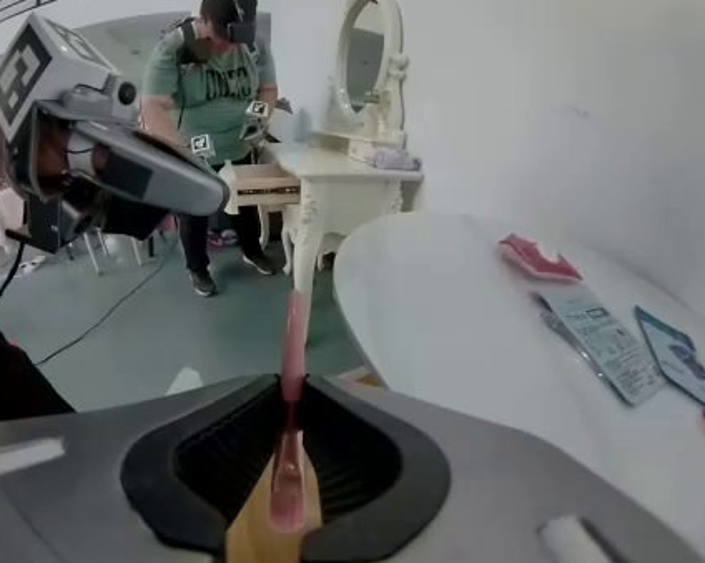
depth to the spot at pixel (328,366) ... 1039 millimeters.
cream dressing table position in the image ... (338,183)
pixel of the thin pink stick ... (291,376)
